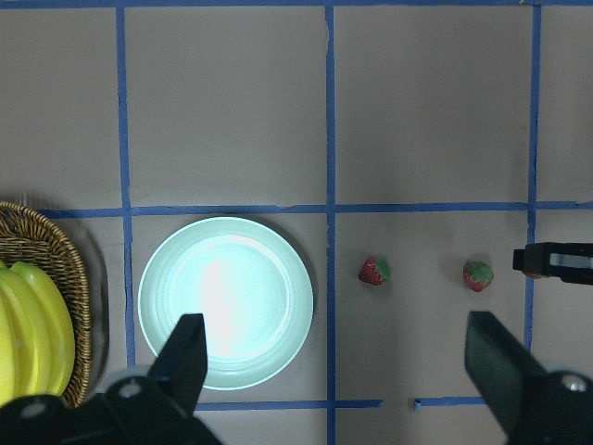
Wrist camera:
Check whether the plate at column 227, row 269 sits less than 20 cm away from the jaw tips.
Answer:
no
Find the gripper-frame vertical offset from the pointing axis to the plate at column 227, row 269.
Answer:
down 8.8 cm
